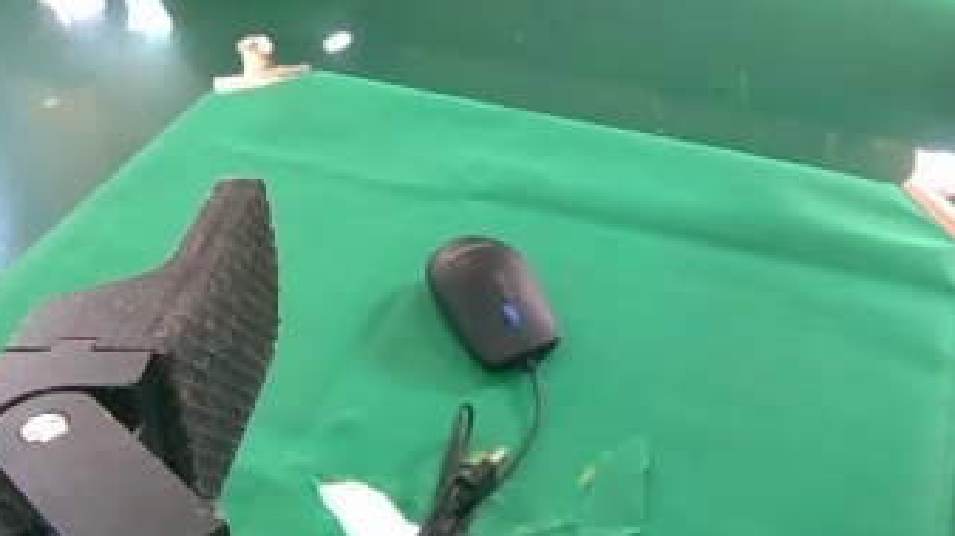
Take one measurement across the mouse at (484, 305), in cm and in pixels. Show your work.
Real size ~ 6.1 cm
Edges: (446, 325), (537, 279)
Apparent size = sqrt((537 - 446)**2 + (325 - 279)**2) = 102 px
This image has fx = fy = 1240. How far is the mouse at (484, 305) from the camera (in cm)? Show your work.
Depth = focal length * real size / apparent size = 1240 * 6.1 / 102 = 74.2 cm
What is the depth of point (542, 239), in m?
0.813
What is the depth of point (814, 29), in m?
2.738
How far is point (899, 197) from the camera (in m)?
0.873
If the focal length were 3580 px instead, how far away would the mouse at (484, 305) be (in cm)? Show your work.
Depth = focal length * real size / apparent size = 3580 * 6.1 / 102 = 214.1 cm
